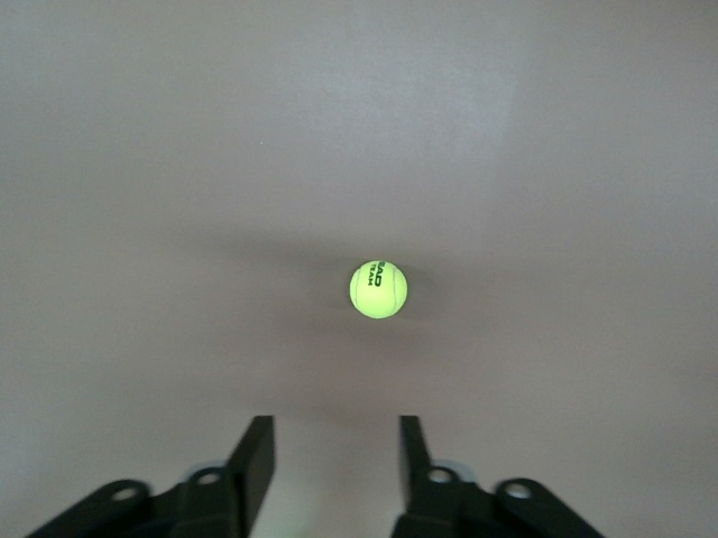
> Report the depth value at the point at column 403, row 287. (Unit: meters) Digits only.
0.481
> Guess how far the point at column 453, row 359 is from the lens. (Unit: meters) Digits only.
0.551
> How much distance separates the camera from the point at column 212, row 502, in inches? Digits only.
4.3
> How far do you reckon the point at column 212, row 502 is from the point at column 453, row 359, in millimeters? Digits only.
471
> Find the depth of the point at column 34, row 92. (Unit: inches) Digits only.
19.3
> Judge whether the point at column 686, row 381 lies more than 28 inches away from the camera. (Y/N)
N
